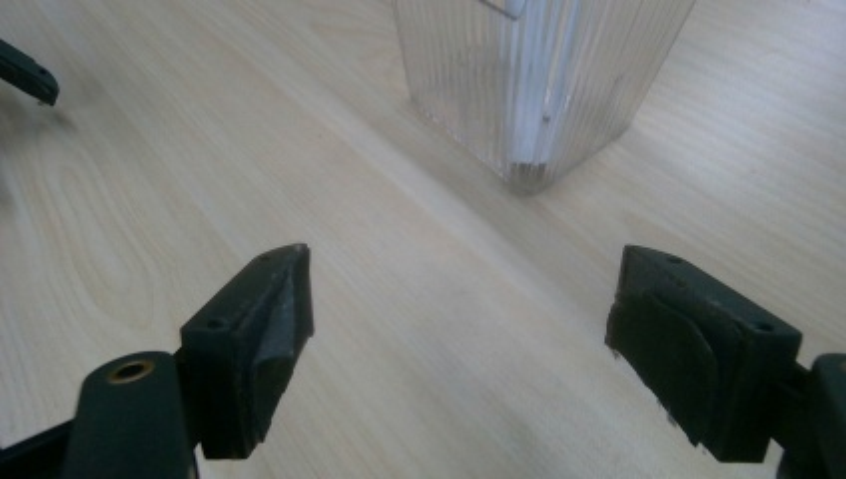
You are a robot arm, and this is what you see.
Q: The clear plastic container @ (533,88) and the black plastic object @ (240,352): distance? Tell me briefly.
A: approx 132 mm
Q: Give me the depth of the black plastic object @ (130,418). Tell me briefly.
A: Maybe 66 mm.
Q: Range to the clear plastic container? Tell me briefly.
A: 158 mm from the camera.
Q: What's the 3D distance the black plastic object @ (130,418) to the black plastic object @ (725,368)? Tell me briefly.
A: approx 106 mm
